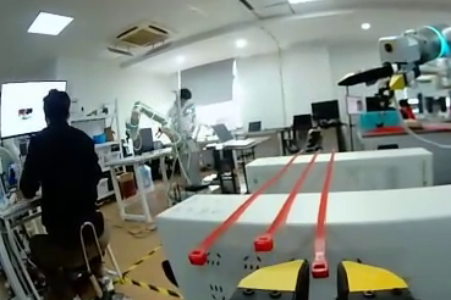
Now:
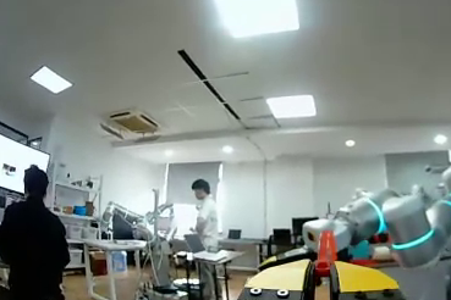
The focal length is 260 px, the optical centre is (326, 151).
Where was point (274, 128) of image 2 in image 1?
[288, 15]
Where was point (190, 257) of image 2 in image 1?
[219, 147]
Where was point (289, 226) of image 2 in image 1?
[308, 111]
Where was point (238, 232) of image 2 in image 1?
[258, 124]
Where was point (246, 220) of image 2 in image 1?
[265, 111]
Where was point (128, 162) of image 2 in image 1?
[140, 78]
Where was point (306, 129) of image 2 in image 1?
[321, 13]
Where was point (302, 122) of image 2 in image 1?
[317, 6]
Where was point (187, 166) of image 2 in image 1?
[200, 68]
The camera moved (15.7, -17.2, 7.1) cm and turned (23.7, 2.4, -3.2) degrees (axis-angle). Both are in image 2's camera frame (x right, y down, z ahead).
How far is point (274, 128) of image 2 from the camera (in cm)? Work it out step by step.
Match in image 1: (288, 15)
Lens distortion: too large to triangulate
Depth ≈ 406.3 cm
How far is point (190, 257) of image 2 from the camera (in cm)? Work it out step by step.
Match in image 1: (219, 147)
Lens distortion: too large to triangulate
Depth ≈ 207.8 cm
